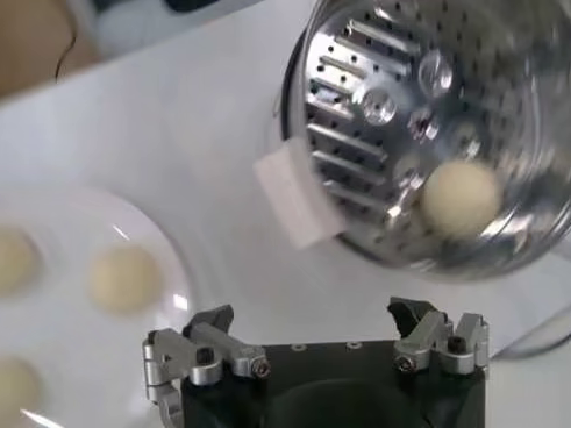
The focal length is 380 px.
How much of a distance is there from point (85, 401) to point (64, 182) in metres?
0.26

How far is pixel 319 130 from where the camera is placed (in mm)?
364

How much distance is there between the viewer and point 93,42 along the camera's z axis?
0.95m

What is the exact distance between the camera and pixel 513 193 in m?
0.40

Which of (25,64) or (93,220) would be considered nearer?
(93,220)

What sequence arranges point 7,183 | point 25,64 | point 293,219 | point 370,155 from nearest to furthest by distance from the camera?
point 293,219
point 370,155
point 7,183
point 25,64

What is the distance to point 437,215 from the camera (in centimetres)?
36.2

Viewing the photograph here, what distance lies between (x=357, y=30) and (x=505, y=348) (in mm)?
512

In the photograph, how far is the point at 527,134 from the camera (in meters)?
0.41

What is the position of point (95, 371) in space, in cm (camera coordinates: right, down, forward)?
(-22.9, 19.1, 46.1)

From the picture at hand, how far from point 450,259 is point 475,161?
0.11 metres

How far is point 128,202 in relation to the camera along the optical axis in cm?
45.5

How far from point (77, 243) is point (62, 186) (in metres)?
0.07

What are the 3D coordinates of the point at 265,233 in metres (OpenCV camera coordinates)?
(-0.026, 0.026, 0.508)

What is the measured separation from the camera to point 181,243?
485mm

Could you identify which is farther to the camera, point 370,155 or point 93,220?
point 93,220

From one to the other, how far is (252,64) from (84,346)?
406 millimetres

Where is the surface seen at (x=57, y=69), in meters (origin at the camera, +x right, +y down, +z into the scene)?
(-0.661, -0.419, 1.123)

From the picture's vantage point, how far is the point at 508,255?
0.34 m

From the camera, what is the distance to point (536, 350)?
1.853 feet

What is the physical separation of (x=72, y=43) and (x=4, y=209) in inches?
35.55

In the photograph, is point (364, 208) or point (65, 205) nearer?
point (364, 208)

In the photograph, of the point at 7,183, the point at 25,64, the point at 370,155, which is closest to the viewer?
the point at 370,155
